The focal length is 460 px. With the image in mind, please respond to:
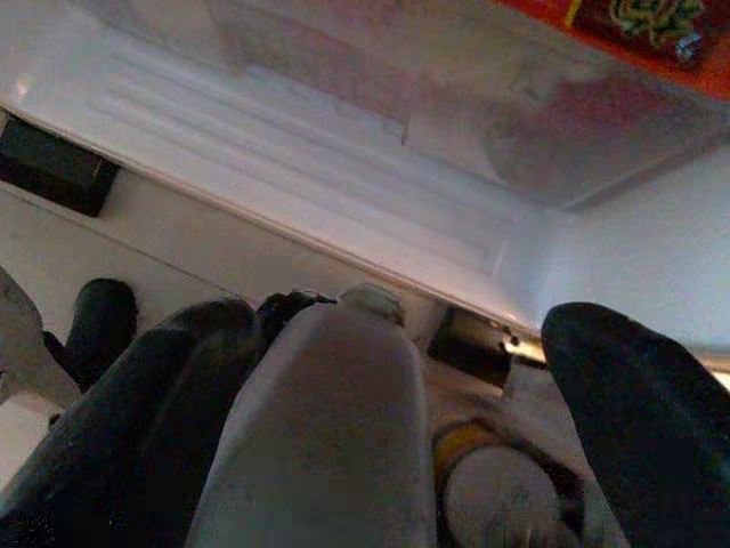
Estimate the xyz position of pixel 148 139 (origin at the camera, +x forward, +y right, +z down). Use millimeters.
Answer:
(490, -229, -136)

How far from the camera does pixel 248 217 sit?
505mm

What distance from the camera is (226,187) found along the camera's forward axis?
0.489 m

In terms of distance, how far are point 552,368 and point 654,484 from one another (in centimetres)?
3.0

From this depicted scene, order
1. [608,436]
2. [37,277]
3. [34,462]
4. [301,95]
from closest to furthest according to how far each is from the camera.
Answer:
[34,462] < [608,436] < [301,95] < [37,277]

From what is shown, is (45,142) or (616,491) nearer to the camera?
(616,491)

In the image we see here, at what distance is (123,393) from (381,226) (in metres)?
0.411

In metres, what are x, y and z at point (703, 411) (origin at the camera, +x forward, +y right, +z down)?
(0.062, 0.046, 0.019)

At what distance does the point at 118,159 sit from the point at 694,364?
0.557 metres

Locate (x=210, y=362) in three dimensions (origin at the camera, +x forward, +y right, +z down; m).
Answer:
(0.079, -0.026, 0.016)

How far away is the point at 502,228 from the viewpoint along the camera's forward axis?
0.456 metres

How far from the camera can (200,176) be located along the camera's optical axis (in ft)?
1.619

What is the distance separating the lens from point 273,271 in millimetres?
515

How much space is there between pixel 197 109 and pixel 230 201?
0.317ft

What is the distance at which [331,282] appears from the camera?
499 millimetres

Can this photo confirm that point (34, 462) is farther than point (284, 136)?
No

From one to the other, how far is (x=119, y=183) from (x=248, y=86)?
208 millimetres

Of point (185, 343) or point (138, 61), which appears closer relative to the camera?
point (185, 343)

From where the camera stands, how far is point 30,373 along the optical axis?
394 mm

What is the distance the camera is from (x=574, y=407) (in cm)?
8.9

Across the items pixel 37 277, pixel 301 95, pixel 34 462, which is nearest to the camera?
pixel 34 462

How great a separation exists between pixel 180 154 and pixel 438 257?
0.291 meters

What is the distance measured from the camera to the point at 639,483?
0.235 feet
